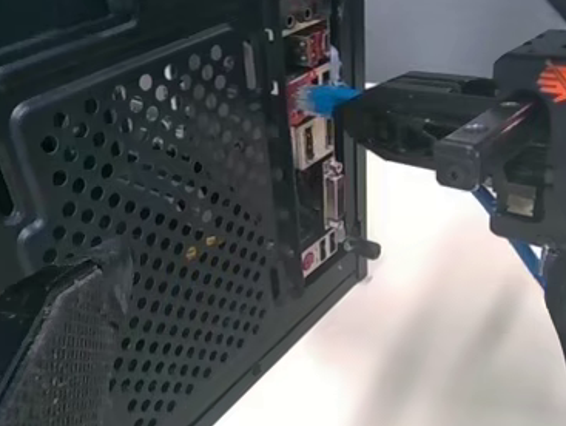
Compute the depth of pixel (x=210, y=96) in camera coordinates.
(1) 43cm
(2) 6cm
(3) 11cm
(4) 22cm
(4)
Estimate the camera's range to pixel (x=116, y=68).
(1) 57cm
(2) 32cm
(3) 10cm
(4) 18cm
(4)
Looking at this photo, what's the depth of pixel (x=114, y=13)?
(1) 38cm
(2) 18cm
(2)
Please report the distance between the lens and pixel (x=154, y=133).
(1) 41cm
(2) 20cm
(2)
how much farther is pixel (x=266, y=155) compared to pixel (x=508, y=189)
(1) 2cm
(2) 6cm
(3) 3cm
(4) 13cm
(2)
